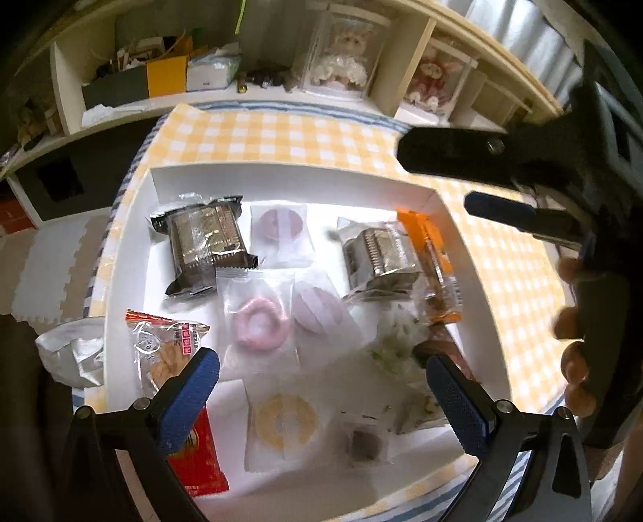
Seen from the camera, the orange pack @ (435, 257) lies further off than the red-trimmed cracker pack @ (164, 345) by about 3.8 inches.
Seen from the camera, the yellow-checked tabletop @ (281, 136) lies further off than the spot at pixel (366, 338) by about 3.7 inches.
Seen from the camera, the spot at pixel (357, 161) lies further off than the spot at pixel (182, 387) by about 9.8 inches.
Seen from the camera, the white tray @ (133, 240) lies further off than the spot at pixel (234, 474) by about 0.8 inches.
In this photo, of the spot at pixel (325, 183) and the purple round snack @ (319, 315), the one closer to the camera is the purple round snack @ (319, 315).
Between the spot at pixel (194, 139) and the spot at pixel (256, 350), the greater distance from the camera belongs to the spot at pixel (194, 139).
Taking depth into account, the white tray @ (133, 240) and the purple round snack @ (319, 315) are 6.5 inches apart.
